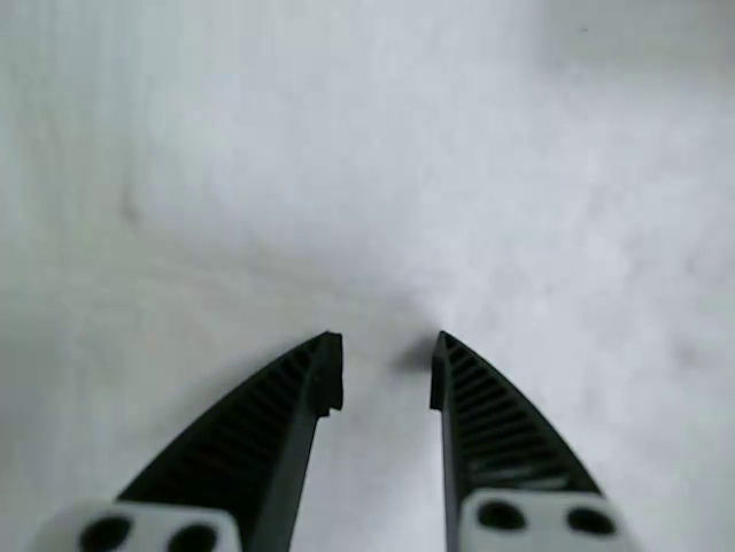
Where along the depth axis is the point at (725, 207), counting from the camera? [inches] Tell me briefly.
The camera is 4.9 inches from the point at (725, 207).
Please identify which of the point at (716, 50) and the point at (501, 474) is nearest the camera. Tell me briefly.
The point at (501, 474) is the nearer one.
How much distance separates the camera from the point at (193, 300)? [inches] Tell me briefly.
It's 5.5 inches away.
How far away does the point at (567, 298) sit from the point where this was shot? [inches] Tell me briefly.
Its depth is about 5.1 inches.
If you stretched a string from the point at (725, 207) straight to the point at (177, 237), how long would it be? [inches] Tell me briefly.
Estimated: 5.4 inches.
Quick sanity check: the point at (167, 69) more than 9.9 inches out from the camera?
no
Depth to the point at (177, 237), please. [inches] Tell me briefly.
5.4 inches, roughly.
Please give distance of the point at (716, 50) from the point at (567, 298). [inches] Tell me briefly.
Straight line: 2.7 inches.
